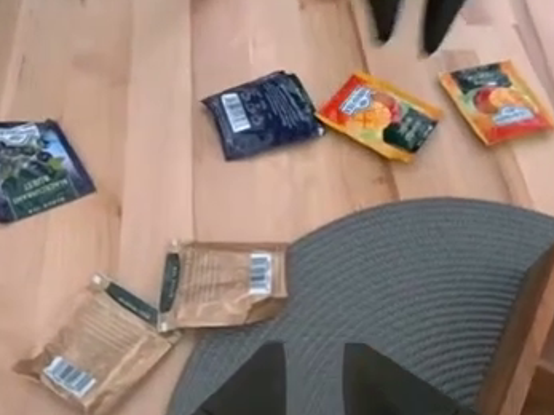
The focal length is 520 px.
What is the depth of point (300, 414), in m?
0.28
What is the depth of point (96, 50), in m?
0.40
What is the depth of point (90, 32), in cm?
41.3
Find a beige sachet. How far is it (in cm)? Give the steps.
Location: (106, 350)
Edge pixels: (59, 396), (143, 301)
Size in the image = √((143 - 59)² + (396 - 301)²) = 127 px
Actual size ≈ 6.8 cm
Depth = focal length × actual size / size in the image = 520 × 6.8 / 127 = 27.8 cm
